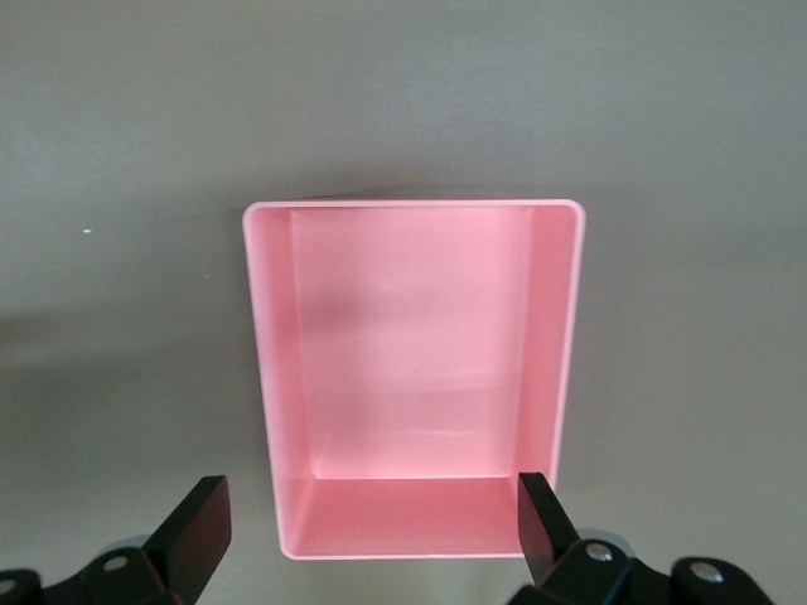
the move, not forward, that aims the claw at the pink bin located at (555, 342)?
(1) left by 0.133 metres and up by 0.003 metres
(2) right by 0.133 metres and up by 0.003 metres

(2) right by 0.133 metres and up by 0.003 metres

How far forward until the jaws are level with the pink bin?
(1) 0.149 metres
(2) 0.063 metres
(3) 0.230 metres
(4) 0.097 metres

(3) 0.230 metres

